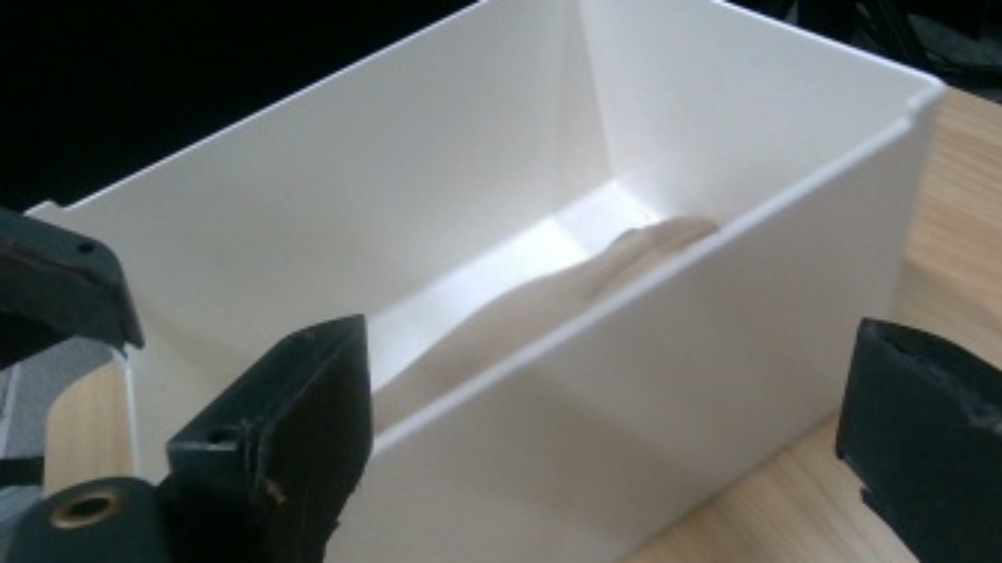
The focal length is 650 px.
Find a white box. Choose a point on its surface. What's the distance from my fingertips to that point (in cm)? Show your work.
Where the fingertips would meet: at (592, 366), depth ~ 11.2 cm
White box: at (600, 105), depth ~ 37.6 cm
Forward = object depth - fingertip depth = 37.6 - 11.2 = 26.4 cm
Right of the fingertips ~ 2.6 cm
Down from the fingertips ~ -13.7 cm
Distance = sqrt(forward**2 + right**2 + down**2) = sqrt(26.4**2 + 2.6**2 + (-13.7)**2) = 29.9 cm
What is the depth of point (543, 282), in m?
0.308
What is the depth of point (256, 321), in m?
0.352
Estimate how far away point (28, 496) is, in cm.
122.5
